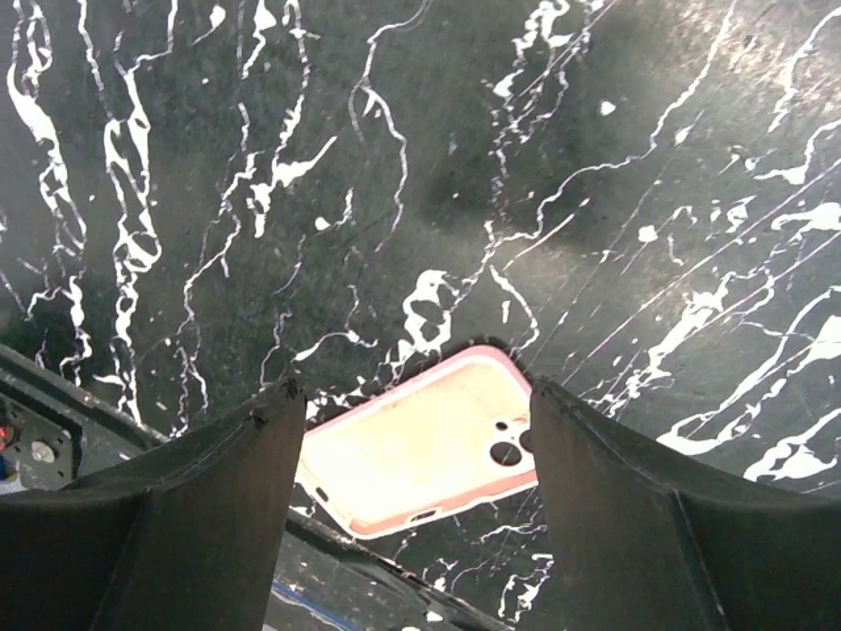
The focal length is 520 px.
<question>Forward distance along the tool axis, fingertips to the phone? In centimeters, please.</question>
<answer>4.3 cm from the fingertips.</answer>
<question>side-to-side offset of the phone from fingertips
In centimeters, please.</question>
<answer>Approximately 1.0 cm right.</answer>
